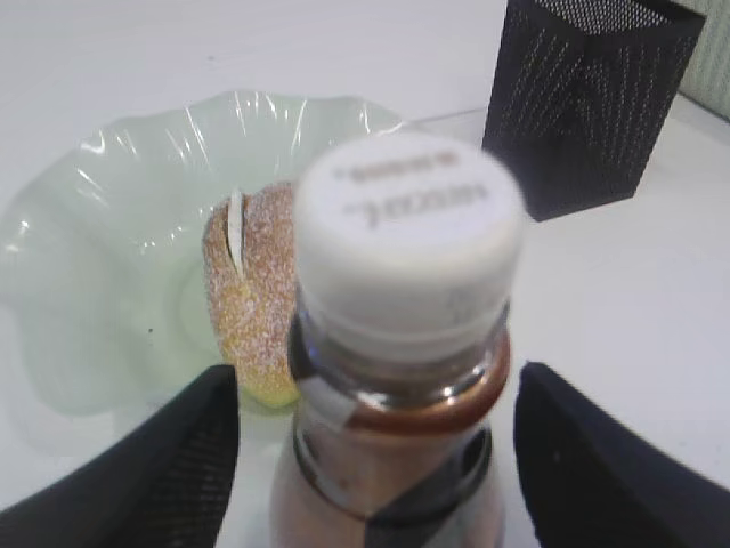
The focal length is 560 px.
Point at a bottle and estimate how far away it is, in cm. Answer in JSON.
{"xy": [408, 222], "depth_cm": 6.8}
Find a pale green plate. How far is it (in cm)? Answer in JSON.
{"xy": [103, 291], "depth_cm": 26.3}
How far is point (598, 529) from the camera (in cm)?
8.2
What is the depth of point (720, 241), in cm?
32.1
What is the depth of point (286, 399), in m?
0.214
